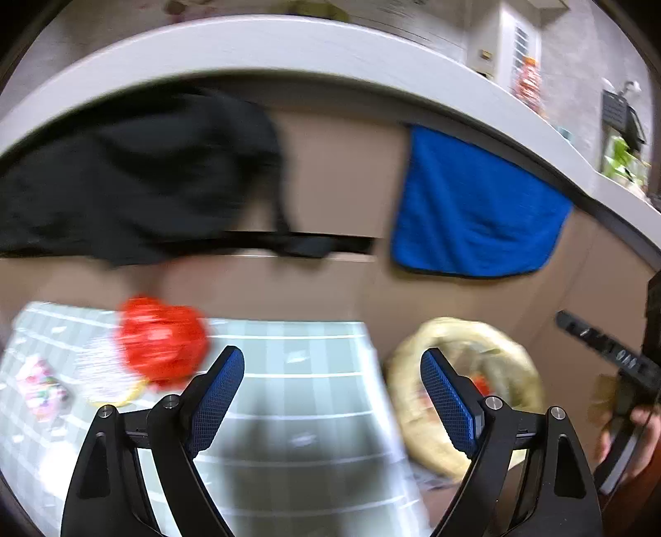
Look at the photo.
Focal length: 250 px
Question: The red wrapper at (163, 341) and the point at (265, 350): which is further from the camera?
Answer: point at (265, 350)

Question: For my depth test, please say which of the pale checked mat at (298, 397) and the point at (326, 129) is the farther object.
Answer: pale checked mat at (298, 397)

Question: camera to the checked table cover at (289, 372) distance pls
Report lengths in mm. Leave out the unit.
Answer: 265

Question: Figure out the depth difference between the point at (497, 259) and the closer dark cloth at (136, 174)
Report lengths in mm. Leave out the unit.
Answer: 139

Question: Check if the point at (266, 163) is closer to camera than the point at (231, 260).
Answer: Yes

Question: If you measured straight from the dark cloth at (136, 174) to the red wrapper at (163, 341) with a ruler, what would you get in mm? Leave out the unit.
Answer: 169

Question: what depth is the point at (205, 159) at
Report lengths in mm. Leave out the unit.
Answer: 188

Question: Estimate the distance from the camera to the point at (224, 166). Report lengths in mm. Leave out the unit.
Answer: 196

